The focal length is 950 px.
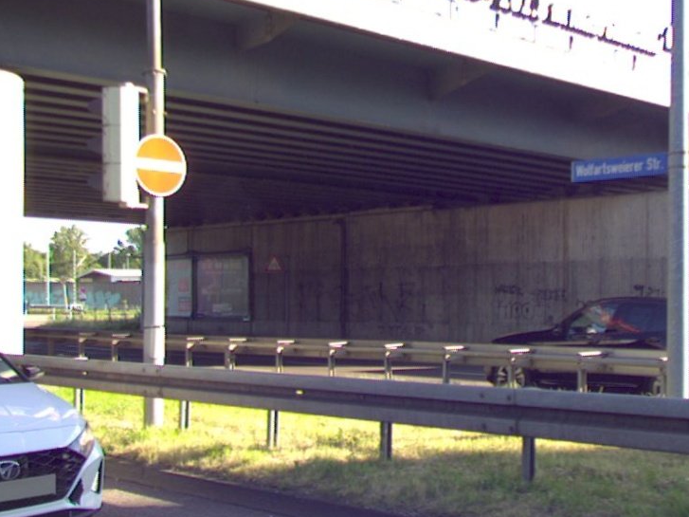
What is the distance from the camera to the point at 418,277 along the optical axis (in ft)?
110

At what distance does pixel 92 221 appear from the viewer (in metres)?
42.3

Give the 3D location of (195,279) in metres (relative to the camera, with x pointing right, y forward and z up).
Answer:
(-6.53, 42.23, -0.92)

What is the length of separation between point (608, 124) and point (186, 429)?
19350mm

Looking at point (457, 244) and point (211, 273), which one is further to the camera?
point (211, 273)

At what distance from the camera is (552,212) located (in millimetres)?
29694

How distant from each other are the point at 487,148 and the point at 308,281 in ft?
49.9

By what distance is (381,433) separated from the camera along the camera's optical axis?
8391 mm

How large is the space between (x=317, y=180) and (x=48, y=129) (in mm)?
11568

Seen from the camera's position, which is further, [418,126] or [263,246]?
[263,246]

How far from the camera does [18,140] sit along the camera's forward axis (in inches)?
594

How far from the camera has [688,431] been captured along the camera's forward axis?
16.5ft

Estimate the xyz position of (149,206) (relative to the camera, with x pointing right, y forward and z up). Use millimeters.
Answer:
(-7292, 36177, 1870)

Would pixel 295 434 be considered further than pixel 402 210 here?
No

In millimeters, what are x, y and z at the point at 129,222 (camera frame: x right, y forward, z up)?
(-9422, 42475, 1516)

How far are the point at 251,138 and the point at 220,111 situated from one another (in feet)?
8.97

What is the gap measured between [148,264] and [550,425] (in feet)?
133

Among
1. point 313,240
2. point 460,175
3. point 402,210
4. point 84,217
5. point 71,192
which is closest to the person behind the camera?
point 460,175

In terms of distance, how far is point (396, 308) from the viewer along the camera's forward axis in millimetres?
34158

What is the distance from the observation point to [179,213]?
3836 centimetres

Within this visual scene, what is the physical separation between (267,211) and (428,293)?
7.86 m

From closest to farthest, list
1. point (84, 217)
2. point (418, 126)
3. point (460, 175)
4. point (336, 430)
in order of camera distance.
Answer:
point (336, 430), point (418, 126), point (460, 175), point (84, 217)

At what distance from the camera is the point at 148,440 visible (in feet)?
28.2
